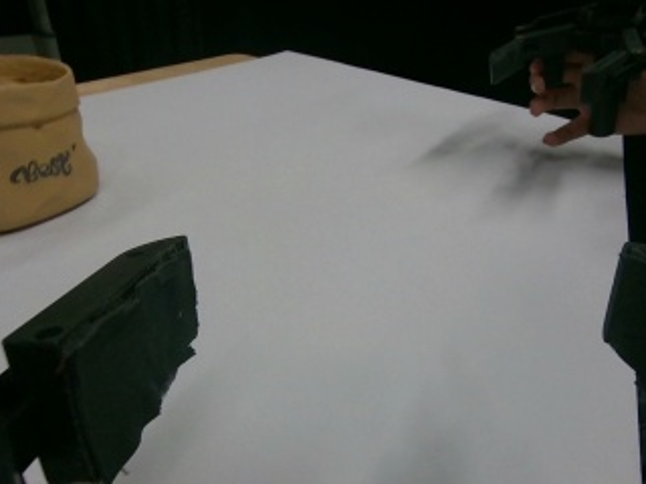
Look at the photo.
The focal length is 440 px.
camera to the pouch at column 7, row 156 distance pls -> 239 millimeters
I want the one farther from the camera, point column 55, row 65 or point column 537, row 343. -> point column 55, row 65
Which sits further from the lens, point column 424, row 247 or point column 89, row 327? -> point column 424, row 247
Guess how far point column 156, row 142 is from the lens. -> 377 millimeters
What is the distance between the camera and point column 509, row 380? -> 193 millimeters
